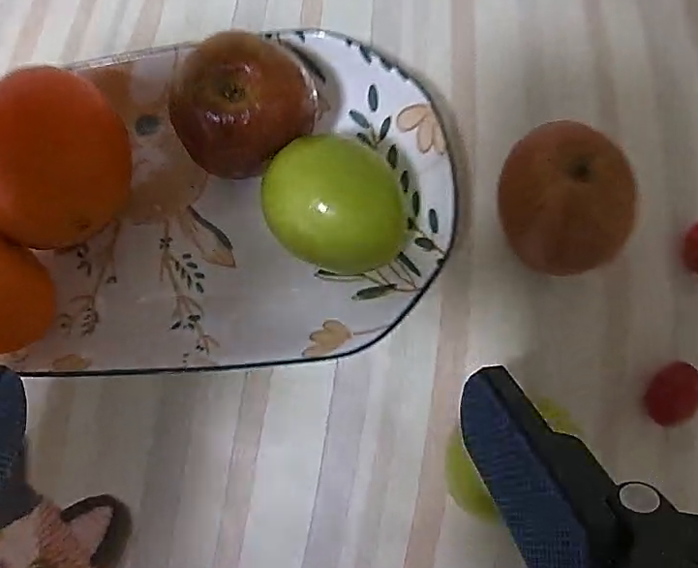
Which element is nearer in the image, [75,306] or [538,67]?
[75,306]

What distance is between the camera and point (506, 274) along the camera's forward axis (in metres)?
0.279

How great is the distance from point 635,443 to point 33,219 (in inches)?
11.46

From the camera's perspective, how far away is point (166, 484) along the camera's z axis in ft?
0.847

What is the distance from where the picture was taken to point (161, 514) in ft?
0.838

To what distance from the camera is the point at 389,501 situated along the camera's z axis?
0.257 m

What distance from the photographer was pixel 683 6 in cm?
31.1

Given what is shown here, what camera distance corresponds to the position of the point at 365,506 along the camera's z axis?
0.257 meters

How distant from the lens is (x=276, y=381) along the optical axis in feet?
0.881

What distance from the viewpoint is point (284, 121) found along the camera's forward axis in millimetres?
237

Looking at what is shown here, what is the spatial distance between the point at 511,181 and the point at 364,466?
0.139 m

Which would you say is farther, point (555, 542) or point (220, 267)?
point (220, 267)

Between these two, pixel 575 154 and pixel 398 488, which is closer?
pixel 575 154

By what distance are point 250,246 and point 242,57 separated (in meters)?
0.087

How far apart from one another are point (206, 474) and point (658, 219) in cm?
25.5

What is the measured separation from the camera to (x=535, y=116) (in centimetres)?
29.5

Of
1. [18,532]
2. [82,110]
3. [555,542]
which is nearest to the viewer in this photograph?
[555,542]

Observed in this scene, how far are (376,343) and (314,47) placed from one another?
144 mm

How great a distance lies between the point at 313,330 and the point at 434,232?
0.066 metres

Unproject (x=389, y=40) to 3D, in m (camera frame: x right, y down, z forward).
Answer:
(0.025, -0.130, 0.305)

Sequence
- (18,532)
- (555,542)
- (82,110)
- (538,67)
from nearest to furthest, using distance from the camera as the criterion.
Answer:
(555,542) → (82,110) → (18,532) → (538,67)

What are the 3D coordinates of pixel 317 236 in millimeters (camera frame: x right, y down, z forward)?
(-12, -18, 228)

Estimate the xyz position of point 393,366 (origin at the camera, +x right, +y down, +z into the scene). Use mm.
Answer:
(21, 37, 270)
